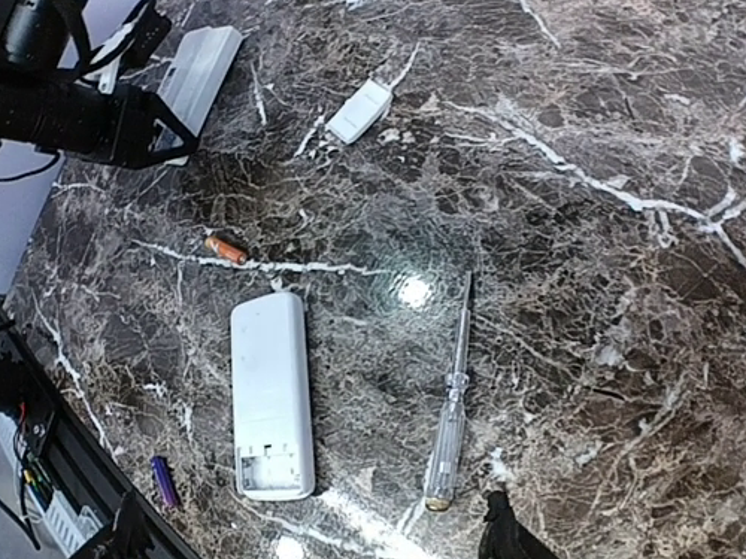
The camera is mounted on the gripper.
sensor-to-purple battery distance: 14.1 inches
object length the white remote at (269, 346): 5.2 inches
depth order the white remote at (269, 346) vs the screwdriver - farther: the white remote
